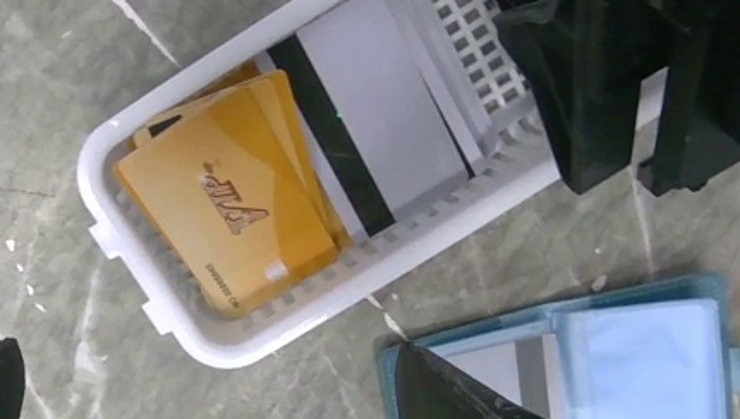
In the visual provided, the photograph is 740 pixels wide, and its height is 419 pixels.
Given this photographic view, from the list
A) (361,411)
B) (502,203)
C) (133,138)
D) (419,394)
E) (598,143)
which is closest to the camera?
(419,394)

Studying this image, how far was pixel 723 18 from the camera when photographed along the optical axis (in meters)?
0.189

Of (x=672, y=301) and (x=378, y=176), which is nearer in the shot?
(x=378, y=176)

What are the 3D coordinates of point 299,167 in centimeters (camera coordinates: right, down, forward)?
(-2.8, -1.6, 28.6)

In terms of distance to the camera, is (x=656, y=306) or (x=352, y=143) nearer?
(x=352, y=143)

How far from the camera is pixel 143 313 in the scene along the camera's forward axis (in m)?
0.308

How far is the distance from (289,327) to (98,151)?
9.7 cm

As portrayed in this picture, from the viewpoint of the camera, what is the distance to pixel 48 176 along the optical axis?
289mm

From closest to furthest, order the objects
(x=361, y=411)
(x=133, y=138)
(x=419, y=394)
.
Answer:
(x=419, y=394), (x=133, y=138), (x=361, y=411)

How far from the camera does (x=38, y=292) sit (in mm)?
295

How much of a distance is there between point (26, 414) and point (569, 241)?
0.839 ft

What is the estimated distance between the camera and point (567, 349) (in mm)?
354

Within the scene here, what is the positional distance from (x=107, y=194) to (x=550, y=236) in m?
0.199

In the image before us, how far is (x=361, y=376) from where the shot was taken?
0.339 meters

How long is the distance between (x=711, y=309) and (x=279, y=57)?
0.698ft

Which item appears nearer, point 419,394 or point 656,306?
point 419,394

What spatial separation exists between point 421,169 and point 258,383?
0.118 m

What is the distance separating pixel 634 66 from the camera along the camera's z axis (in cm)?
21.6

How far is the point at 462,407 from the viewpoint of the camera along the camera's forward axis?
10.9 cm

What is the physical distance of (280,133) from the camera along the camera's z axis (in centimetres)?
27.7

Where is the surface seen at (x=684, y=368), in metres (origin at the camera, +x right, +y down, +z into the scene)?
(0.136, 0.071, 0.349)

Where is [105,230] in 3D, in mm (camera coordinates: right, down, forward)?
(-96, 7, 258)

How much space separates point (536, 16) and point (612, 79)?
5.2 centimetres
